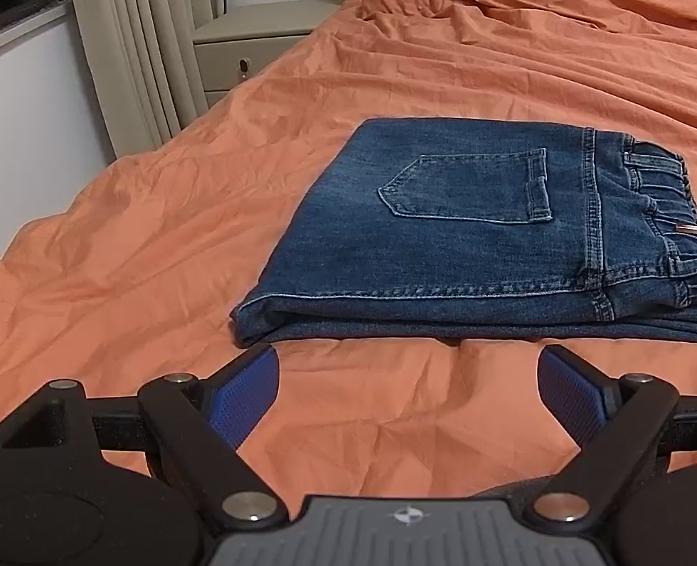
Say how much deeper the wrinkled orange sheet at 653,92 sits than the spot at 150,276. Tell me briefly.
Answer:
It's 16.0 cm farther away.
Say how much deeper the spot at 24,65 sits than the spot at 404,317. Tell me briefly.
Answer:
It's 71.0 cm farther away.
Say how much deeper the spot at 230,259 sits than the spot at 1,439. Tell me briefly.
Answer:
It's 34.8 cm farther away.
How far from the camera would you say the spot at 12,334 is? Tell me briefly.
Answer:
37.7 cm from the camera.
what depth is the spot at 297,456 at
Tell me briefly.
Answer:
About 29.2 cm.
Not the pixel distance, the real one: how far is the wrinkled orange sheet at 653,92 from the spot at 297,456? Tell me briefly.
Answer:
That's roughly 61.8 cm.
